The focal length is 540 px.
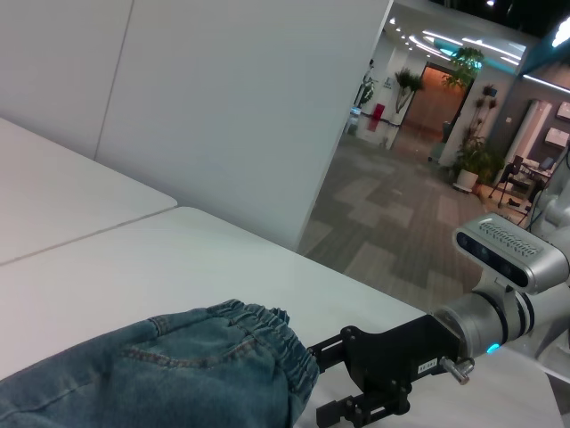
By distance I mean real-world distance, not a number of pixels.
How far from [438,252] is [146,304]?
3105 millimetres

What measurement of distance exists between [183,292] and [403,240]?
2.974m

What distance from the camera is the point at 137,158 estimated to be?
93.7cm

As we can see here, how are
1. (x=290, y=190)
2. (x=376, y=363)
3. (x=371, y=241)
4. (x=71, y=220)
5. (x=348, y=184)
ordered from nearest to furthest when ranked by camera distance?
1. (x=376, y=363)
2. (x=71, y=220)
3. (x=290, y=190)
4. (x=371, y=241)
5. (x=348, y=184)

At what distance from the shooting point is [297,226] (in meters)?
0.883

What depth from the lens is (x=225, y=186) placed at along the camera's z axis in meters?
0.903

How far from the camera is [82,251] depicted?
613 mm

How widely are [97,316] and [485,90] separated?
16.269 feet

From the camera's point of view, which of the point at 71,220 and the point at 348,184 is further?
the point at 348,184

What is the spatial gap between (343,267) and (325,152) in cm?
183.5

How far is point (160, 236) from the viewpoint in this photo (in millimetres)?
723

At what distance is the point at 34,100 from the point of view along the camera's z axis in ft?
3.174

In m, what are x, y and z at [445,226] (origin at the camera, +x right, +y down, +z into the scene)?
(1.268, 0.077, 4.152)

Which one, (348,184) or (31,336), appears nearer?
(31,336)

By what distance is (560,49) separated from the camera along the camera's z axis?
14.659 feet

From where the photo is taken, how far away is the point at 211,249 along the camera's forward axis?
0.741 metres

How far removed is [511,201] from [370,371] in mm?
4379

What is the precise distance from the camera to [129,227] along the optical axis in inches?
28.23

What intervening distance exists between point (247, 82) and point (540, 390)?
590mm

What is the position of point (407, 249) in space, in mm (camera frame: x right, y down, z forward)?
(772, 195, 3273)

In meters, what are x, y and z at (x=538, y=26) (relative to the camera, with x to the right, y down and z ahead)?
(2.232, -1.642, 4.720)

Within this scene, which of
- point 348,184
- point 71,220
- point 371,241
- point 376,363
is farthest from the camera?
point 348,184

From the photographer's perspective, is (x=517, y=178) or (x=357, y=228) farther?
(x=517, y=178)
